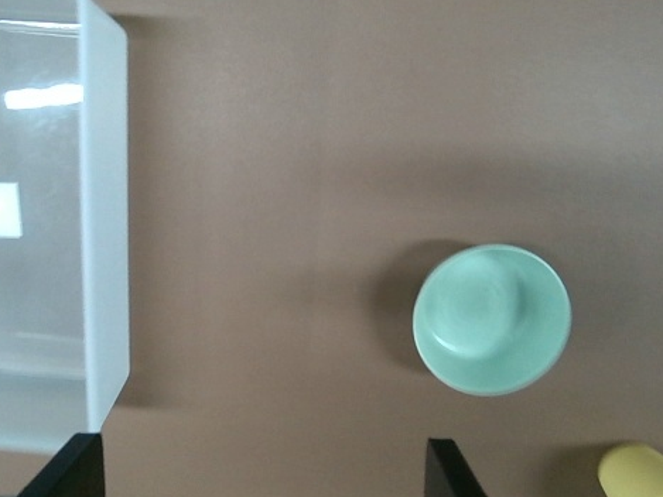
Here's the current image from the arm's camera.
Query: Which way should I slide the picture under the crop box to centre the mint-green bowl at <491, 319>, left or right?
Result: left
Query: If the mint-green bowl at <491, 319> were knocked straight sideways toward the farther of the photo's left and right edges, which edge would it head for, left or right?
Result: left
